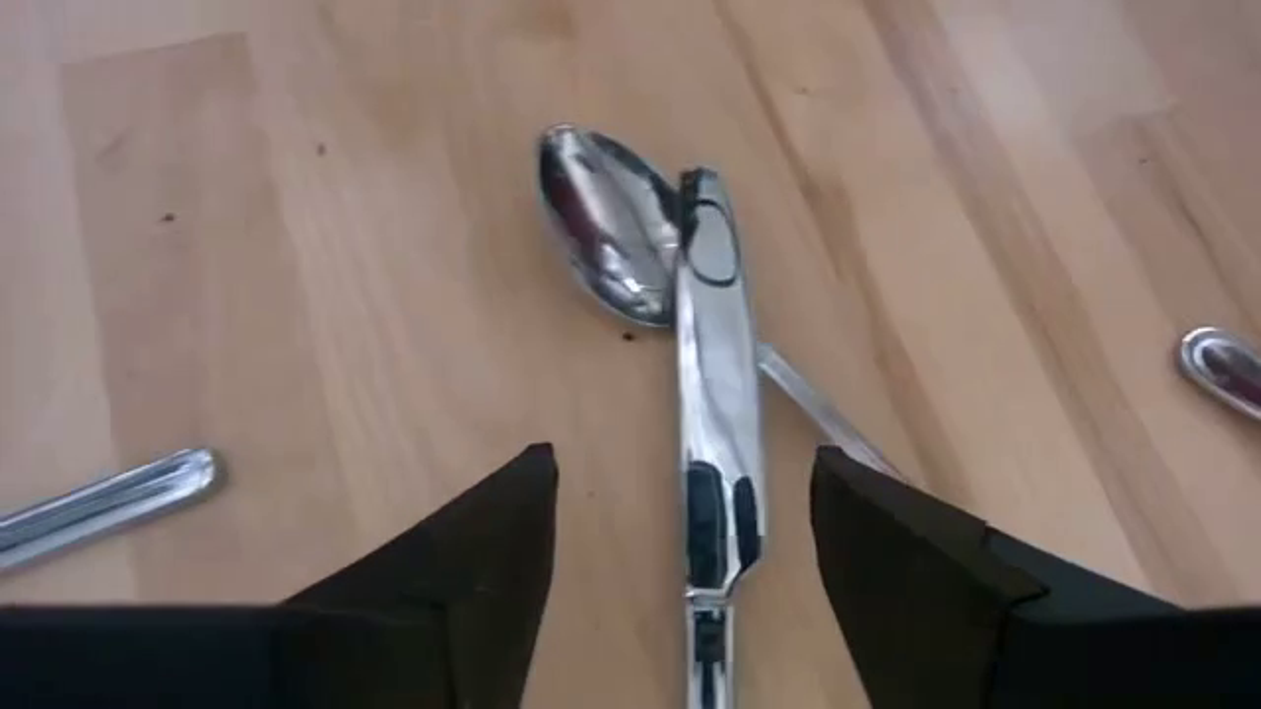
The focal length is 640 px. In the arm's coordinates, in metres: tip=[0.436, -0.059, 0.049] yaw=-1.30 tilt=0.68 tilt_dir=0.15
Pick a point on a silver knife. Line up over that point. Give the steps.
Silver knife: pixel (720, 404)
Spot straight below the gripper: (656, 504)
Offset right in the picture ≈ 0.014 m
Offset up in the picture ≈ 0.023 m
Picture right, in the arm's axes = (cos(yaw), sin(yaw)) = (cos(-1.30), sin(-1.30)) = (0.267, -0.964)
Picture up, in the arm's axes = (-sin(yaw), cos(yaw)) = (0.964, 0.267)
Move = offset right × picture right + offset up × picture up = 0.014 × (0.267, -0.964) + 0.023 × (0.964, 0.267) = (0.026, -0.007) m
Target = tip + move = (0.436, -0.059) + (0.026, -0.007) = (0.462, -0.066) m
Length of the move = √(0.026² + (-0.007)²) = 0.027 m
Already lined up (within 0.02 m)? 0.027 ≥ 0.02, so no
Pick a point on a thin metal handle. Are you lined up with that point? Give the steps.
Thin metal handle: pixel (160, 485)
Spot straight below the gripper: (656, 504)
Offset right in the picture ≈ -0.116 m
Offset up in the picture ≈ 0.003 m
Picture right, in the arm's axes = (cos(yaw), sin(yaw)) = (cos(-1.30), sin(-1.30)) = (0.267, -0.964)
Picture up, in the arm's axes = (-sin(yaw), cos(yaw)) = (0.964, 0.267)
Move = offset right × picture right + offset up × picture up = -0.116 × (0.267, -0.964) + 0.003 × (0.964, 0.267) = (-0.028, 0.113) m
Target = tip + move = (0.436, -0.059) + (-0.028, 0.113) = (0.408, 0.054) m
Length of the move = √((-0.028)² + 0.113²) = 0.116 m
Lined up (within 0.02 m)? 0.116 ≥ 0.02, so no
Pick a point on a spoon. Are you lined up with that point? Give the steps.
Spoon: pixel (611, 199)
Spot straight below the gripper: (656, 504)
Offset right in the picture ≈ -0.014 m
Offset up in the picture ≈ 0.074 m
Picture right, in the arm's axes = (cos(yaw), sin(yaw)) = (cos(-1.30), sin(-1.30)) = (0.267, -0.964)
Picture up, in the arm's axes = (-sin(yaw), cos(yaw)) = (0.964, 0.267)
Move = offset right × picture right + offset up × picture up = -0.014 × (0.267, -0.964) + 0.074 × (0.964, 0.267) = (0.068, 0.033) m
Target = tip + move = (0.436, -0.059) + (0.068, 0.033) = (0.504, -0.026) m
Length of the move = √(0.068² + 0.033²) = 0.076 m
Lined up (within 0.02 m)? 0.076 ≥ 0.02, so no
